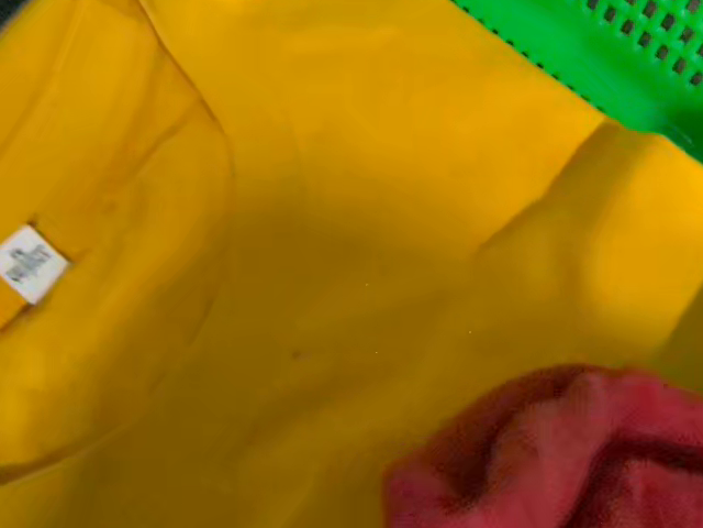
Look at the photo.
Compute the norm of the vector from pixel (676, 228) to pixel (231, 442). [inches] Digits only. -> 5.2
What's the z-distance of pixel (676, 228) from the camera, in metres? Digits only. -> 0.191
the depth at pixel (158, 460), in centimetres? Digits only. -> 21.2
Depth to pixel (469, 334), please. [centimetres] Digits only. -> 20.1
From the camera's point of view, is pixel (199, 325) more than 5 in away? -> yes
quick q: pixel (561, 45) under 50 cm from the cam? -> yes
